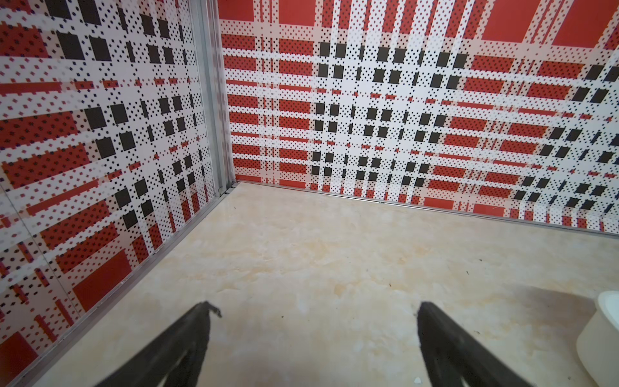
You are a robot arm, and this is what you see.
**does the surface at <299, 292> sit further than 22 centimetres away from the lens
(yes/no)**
Yes.

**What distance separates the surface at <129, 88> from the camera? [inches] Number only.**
11.5

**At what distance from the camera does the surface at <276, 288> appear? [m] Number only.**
0.277

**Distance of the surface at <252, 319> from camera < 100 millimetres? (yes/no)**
No.

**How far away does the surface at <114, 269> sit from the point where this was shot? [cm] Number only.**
30.9

